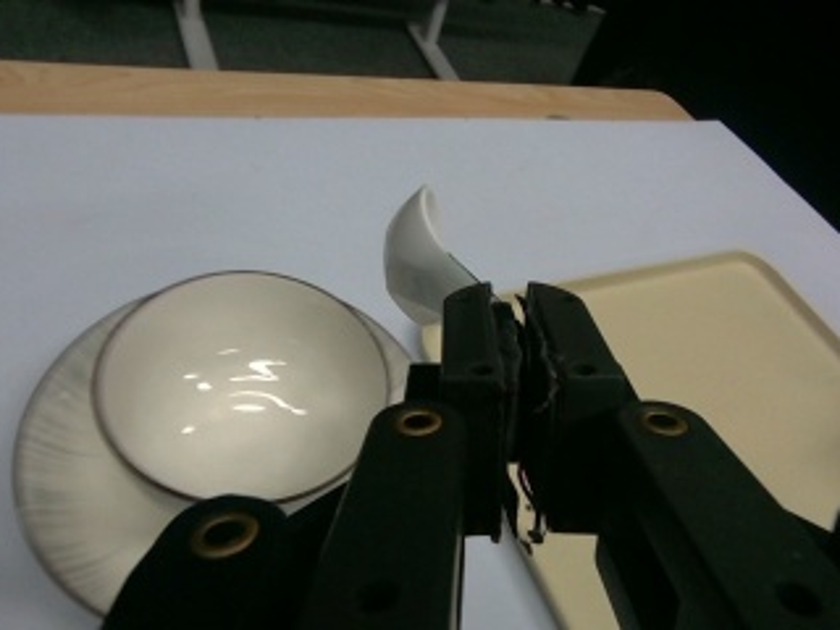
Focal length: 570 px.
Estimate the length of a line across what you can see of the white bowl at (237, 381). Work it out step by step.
Physical size ≈ 11.3 cm
Edges: (96, 380), (387, 389)
Apparent size = √((387 − 96)² + (389 − 380)²) = 291 px
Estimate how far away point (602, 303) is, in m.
0.443
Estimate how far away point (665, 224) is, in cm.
54.7
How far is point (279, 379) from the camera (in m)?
0.279
